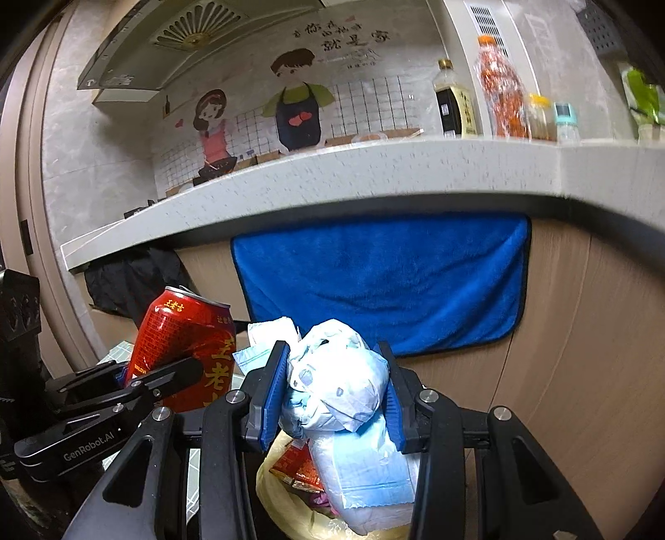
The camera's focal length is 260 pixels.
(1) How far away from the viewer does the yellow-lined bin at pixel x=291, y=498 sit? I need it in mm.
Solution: approximately 206 millimeters
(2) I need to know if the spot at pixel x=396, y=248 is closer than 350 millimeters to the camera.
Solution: yes
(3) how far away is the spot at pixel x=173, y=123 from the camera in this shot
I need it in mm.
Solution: approximately 858 millimeters
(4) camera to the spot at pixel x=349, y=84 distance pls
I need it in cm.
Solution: approximately 64.6 centimeters
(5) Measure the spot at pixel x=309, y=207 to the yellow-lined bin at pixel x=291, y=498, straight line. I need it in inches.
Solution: approximately 13.0 inches
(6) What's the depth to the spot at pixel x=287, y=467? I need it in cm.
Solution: approximately 23.8 centimeters
